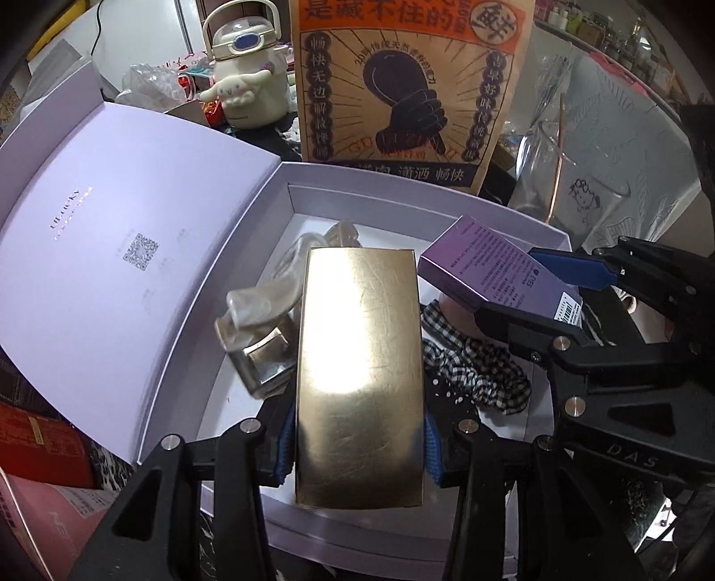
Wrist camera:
deeper object, the gold box @ [359, 371] vs the checked cloth @ [473, 362]: checked cloth
deeper object, the spot at [213, 304] vs the spot at [281, 83]: spot at [281, 83]
deeper object, the open lavender gift box @ [286, 178] vs the spot at [171, 400]: open lavender gift box @ [286, 178]
deeper object, the spot at [382, 137] vs the spot at [562, 373]: spot at [382, 137]
deeper object, the spot at [460, 294] vs the spot at [321, 311]: spot at [460, 294]
